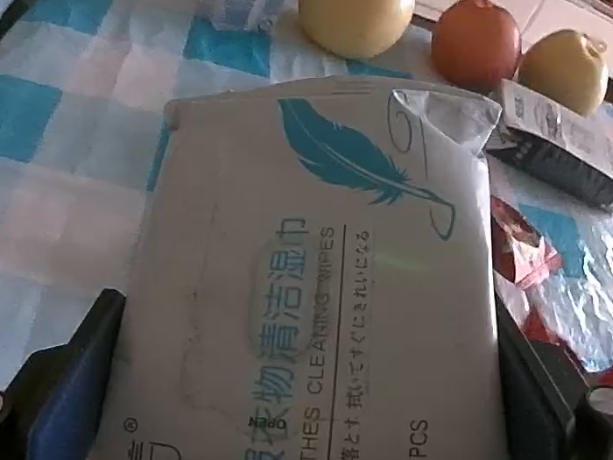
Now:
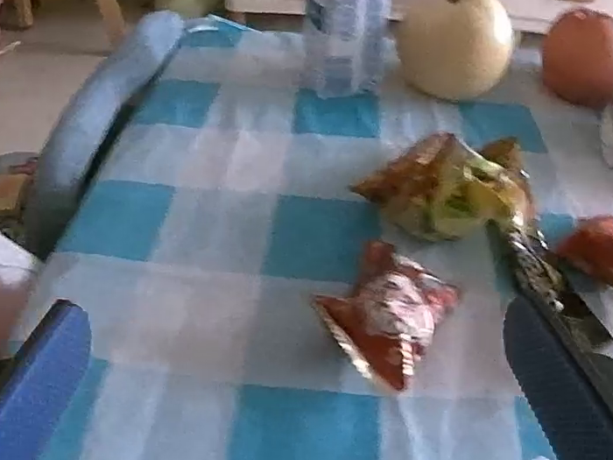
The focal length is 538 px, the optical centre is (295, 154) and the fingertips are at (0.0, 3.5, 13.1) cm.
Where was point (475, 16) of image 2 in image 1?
out of view
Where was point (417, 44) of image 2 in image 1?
out of view
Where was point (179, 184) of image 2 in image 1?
[66, 88]
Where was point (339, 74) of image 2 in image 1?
[239, 9]
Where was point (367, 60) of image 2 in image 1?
[270, 0]
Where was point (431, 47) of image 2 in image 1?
[332, 2]
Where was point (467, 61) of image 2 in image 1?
[366, 22]
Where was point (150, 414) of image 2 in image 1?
[25, 327]
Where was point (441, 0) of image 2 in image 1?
out of view
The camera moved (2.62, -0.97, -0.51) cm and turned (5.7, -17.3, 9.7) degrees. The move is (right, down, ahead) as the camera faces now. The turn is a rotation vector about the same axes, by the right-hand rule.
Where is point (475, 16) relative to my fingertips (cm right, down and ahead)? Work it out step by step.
Same point in image 1: out of view, so can't triangulate
Depth by eye: about 32.7 cm
Right of the camera: about 11.6 cm
Down from the camera: about -8.9 cm
Offset = (right, down, depth) - fingertips = (11.6, -8.9, 32.7) - (0.0, 3.5, 13.1) = (11.6, -12.4, 19.6) cm
If I closed now, would that point be between the fingertips? no
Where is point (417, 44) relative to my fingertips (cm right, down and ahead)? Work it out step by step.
Same point in image 1: out of view, so can't triangulate
Depth by eye: about 34.7 cm
Right of the camera: about 8.1 cm
Down from the camera: about -7.3 cm
Offset = (right, down, depth) - fingertips = (8.1, -7.3, 34.7) - (0.0, 3.5, 13.1) = (8.1, -10.8, 21.6) cm
If I closed now, would that point be between the fingertips? no
